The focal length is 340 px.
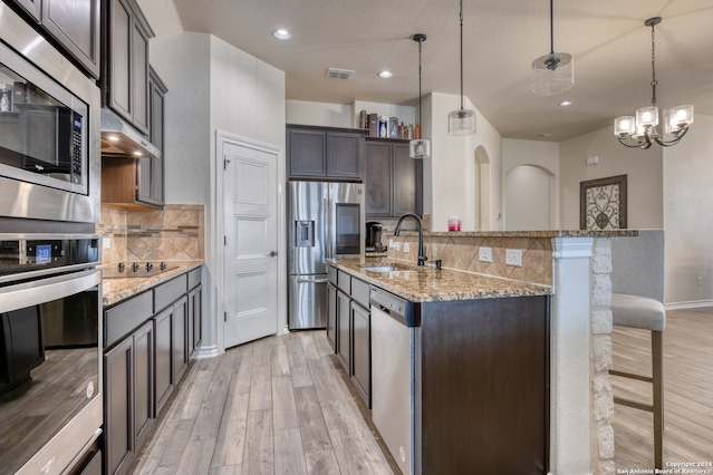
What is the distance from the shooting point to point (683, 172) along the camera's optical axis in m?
5.16

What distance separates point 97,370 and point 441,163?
14.0 ft

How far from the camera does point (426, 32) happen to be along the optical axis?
3.27 meters

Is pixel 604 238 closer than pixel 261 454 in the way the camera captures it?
Yes

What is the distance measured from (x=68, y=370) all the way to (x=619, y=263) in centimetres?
272

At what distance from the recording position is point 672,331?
393 centimetres

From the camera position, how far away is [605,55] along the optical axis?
12.0ft

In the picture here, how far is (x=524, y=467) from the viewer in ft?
4.98

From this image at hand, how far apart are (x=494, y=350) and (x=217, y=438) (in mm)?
1595

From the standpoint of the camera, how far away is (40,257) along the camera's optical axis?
960 millimetres

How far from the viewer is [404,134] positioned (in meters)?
4.92

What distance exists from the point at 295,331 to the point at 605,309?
322 centimetres

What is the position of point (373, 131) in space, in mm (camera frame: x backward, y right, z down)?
(-4759, 229, -1478)

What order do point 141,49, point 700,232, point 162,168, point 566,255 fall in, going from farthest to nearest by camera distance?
1. point 700,232
2. point 162,168
3. point 141,49
4. point 566,255

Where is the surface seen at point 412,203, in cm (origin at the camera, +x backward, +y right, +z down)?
(-490, 79, -49)

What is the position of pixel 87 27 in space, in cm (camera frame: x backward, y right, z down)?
(-134, -105, -82)

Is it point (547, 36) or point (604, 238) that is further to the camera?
point (547, 36)

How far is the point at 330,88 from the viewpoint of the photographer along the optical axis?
4.49m

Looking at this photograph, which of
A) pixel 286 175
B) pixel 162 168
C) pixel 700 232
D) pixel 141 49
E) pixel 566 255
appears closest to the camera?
pixel 566 255

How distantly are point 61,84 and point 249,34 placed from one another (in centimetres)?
262

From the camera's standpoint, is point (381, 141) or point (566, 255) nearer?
point (566, 255)

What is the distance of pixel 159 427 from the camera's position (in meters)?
2.04

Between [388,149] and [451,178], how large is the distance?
953 millimetres
